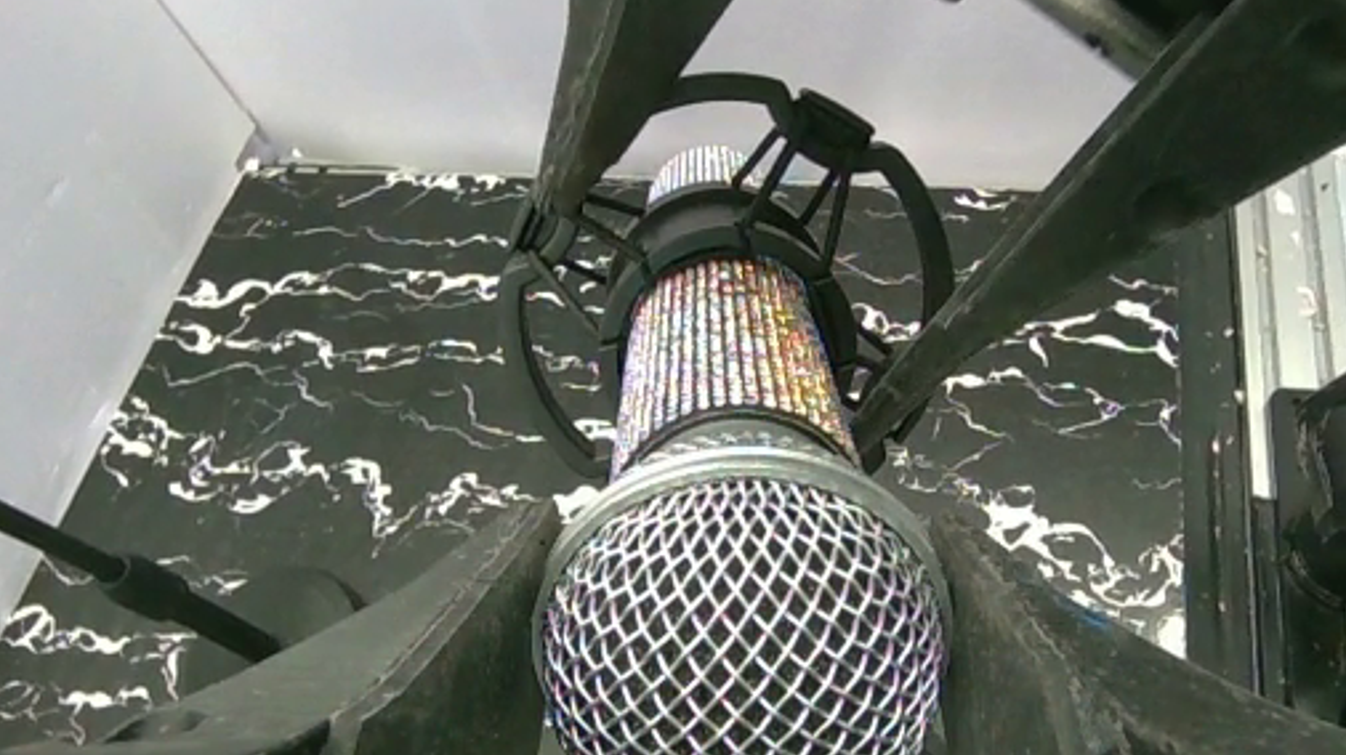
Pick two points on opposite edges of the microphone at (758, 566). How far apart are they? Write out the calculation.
Physical span ≈ 4.4 cm
Endpoints: (586, 508), (944, 629)
Span in the image = sqrt((944 - 586)^2 + (629 - 508)^2) = 378 px
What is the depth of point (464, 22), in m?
0.702
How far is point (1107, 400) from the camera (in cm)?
61.6
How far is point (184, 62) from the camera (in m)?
0.767
